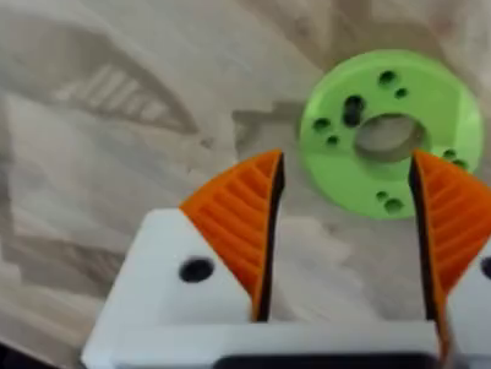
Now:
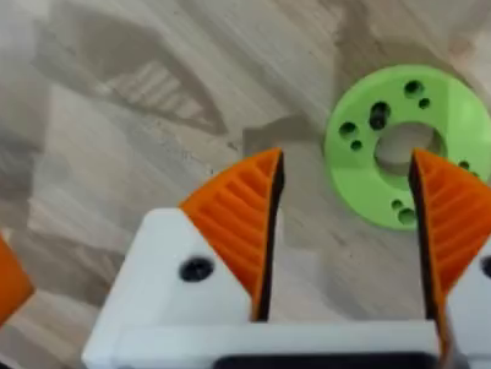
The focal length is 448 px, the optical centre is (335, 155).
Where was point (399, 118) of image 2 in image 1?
[376, 111]
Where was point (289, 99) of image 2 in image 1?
[258, 93]
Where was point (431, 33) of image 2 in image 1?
[406, 13]
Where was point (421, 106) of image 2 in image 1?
[399, 96]
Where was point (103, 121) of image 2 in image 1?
[68, 129]
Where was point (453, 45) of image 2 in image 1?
[433, 26]
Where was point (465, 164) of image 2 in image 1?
[451, 153]
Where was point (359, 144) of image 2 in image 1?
[335, 139]
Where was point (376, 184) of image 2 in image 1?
[359, 177]
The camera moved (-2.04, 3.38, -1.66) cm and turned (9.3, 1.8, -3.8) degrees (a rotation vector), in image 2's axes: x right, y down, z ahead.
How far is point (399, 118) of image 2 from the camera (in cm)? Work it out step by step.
Same point in image 1: (376, 111)
Lens distortion: small
Corrected for the turn = (376, 111) rotated by (-9.3, -1.8, 3.8) degrees = (362, 186)
Disparity in y = 186 − 118 = 68 px
Pixels from centre = 186 − 155 = 31 px
Depth = (focal length × move down − pixels from centre × move ahead) / disparity = (448 × 3.38 − 31 × (-1.66)) / 68 = (1514.24 − (-51.46)) / 68 = 1565.7 / 68 = 23.0 cm
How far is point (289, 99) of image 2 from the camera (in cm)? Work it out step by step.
Same point in image 1: (258, 93)
Lens distortion: small
Corrected for the turn = (258, 93) rotated by (-9.3, -1.8, 3.8) degrees = (246, 161)
Disparity in y = 161 − 99 = 62 px
Pixels from centre = 161 − 155 = 6 px
Depth = (focal length × move down − pixels from centre × move ahead) / disparity = (448 × 3.38 − 6 × (-1.66)) / 62 = (1514.24 − (-9.96)) / 62 = 1524.2 / 62 = 24.6 cm
